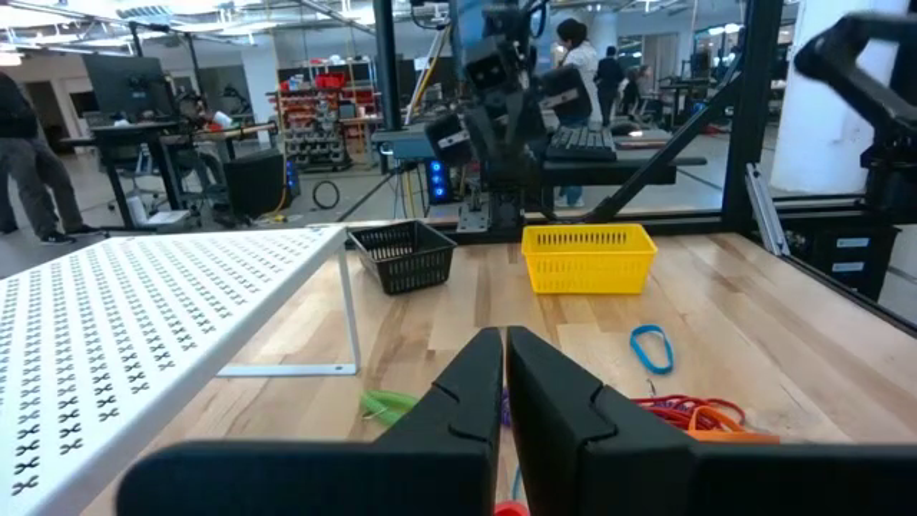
How far ahead, along the approach direction, is the white rack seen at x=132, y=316 from the gripper fingers?
131 mm
Give the horizontal offset in the image from the fingertips to the yellow basket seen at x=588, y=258.
133 mm right
Should the jaws be shifted right to match up with the white rack?
no
